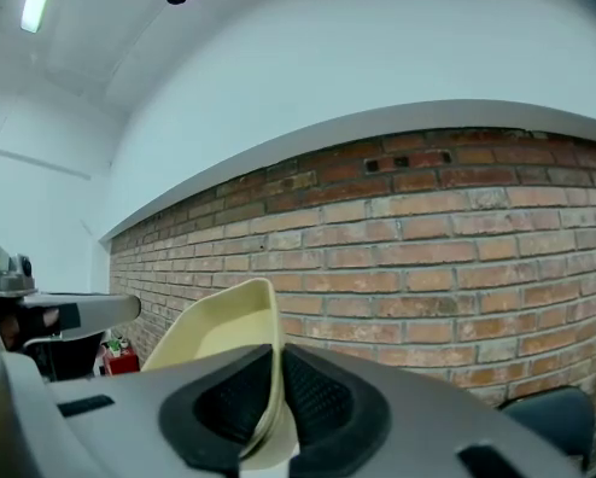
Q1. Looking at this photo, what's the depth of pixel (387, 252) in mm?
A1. 399

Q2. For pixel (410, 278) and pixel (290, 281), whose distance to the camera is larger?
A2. pixel (290, 281)

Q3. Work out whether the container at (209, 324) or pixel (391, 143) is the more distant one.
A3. pixel (391, 143)

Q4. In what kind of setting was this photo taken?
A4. An indoor room with a brick wall

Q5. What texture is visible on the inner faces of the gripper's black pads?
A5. The inner faces have a fine, dotted texture.

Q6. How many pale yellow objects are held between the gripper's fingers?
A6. One pale yellow object is held between the gripper's fingers.

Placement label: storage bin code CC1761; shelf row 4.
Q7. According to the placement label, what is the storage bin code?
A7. The storage bin code is CC1761.

